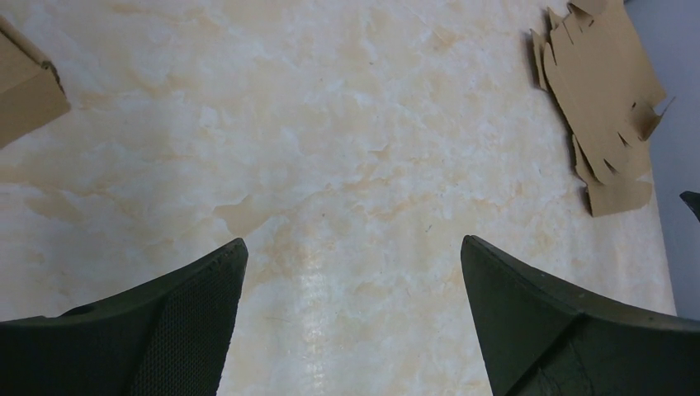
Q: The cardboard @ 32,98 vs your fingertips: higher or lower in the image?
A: Higher
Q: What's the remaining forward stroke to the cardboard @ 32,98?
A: ~8.3 centimetres
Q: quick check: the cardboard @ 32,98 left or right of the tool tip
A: Left
